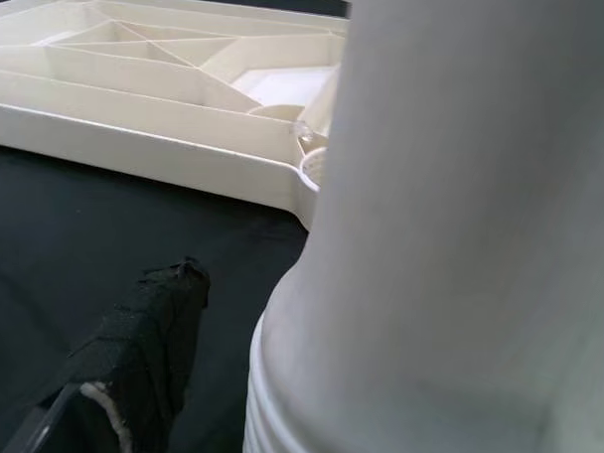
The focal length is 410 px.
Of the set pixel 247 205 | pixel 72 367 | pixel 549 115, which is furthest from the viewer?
pixel 247 205

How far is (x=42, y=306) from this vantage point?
21.1 cm

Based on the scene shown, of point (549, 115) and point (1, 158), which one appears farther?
point (1, 158)

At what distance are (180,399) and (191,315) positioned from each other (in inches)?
0.67

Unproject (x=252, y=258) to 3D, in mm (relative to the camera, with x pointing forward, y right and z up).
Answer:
(231, -28, -19)

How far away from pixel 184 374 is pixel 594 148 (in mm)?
98

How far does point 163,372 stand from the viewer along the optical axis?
0.072 meters

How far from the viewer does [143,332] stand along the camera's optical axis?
0.067 m

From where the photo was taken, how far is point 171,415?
7.4cm

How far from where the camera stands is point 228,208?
263 mm

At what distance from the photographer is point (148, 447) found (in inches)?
2.63

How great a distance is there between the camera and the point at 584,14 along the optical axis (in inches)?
3.10

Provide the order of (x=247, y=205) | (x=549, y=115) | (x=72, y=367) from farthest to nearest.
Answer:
(x=247, y=205) > (x=549, y=115) > (x=72, y=367)

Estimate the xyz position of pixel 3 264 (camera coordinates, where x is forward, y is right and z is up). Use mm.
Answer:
(233, -172, -22)

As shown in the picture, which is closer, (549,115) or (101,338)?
(101,338)

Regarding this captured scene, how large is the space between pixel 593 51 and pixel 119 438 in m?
0.111

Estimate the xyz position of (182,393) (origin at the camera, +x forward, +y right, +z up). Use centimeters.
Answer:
(7.9, -2.4, -3.3)

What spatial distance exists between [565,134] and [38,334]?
22.9 cm

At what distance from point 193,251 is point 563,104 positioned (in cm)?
19.8

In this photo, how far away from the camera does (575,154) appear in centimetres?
8.6

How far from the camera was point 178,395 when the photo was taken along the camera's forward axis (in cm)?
7.8
